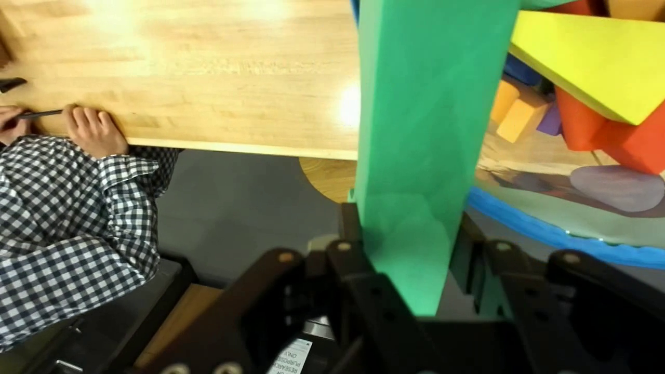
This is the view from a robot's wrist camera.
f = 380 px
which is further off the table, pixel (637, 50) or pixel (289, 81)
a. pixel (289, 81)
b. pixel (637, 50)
b
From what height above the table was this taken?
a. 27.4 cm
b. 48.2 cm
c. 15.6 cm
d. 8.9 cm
b
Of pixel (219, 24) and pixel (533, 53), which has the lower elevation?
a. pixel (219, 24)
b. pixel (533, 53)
a
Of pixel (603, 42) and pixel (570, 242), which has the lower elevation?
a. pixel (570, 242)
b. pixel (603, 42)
b
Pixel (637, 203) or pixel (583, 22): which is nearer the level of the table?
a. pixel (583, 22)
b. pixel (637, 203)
a
